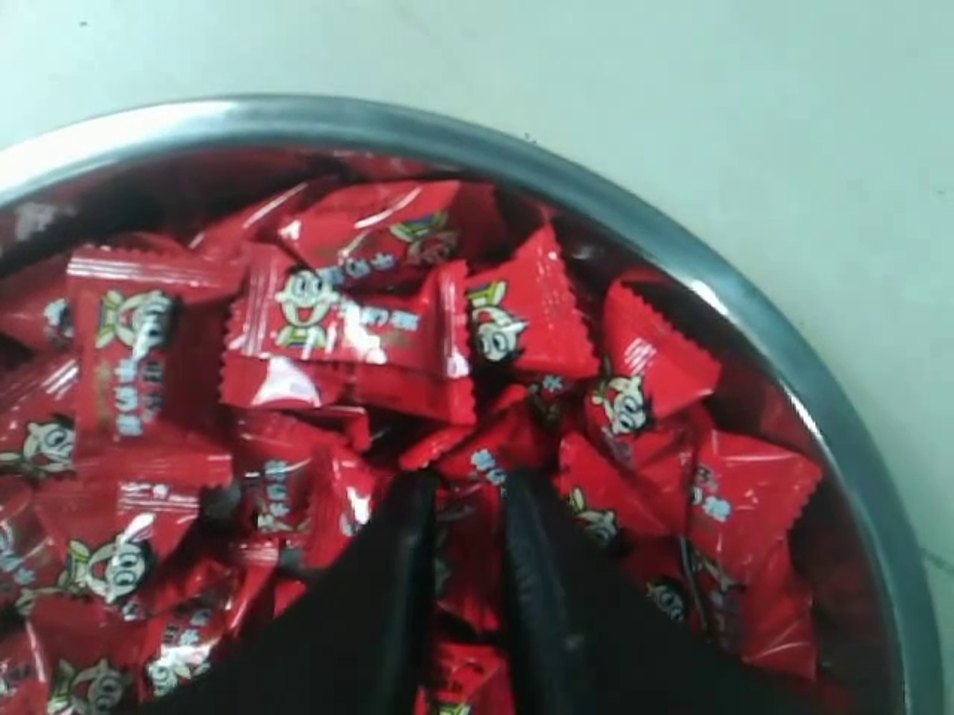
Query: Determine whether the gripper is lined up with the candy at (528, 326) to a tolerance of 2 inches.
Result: Yes
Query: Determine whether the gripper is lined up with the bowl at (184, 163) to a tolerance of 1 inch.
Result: No
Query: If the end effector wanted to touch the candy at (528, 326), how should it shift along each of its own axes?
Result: 0.4 inches to the right, 1.0 inches up and 0.8 inches forward
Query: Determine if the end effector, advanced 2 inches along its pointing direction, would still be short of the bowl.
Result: No
